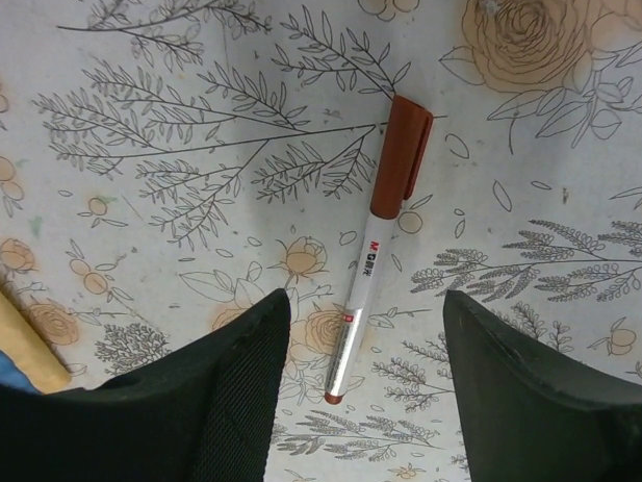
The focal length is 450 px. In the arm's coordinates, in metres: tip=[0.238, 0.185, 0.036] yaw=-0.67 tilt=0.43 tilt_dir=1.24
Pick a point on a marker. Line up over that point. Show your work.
Marker: pixel (410, 120)
Where the gripper would land: (381, 253)
Gap right in the picture ~ 0.010 m
Gap up in the picture ~ 0.053 m
Picture right, in the arm's axes = (cos(yaw), sin(yaw)) = (cos(-0.67), sin(-0.67)) = (0.784, -0.621)
Picture up, in the arm's axes = (-sin(yaw), cos(yaw)) = (0.621, 0.784)
Move = gap right * picture right + gap up * picture up = 0.010 * (0.784, -0.621) + 0.053 * (0.621, 0.784) = (0.041, 0.035) m
Goal = tip + move = (0.238, 0.185) + (0.041, 0.035) = (0.279, 0.220) m
Length of the move = sqrt(0.041**2 + 0.035**2) = 0.054 m
Lined up to begin with (within 0.02 m)? 0.054 >= 0.02, so no
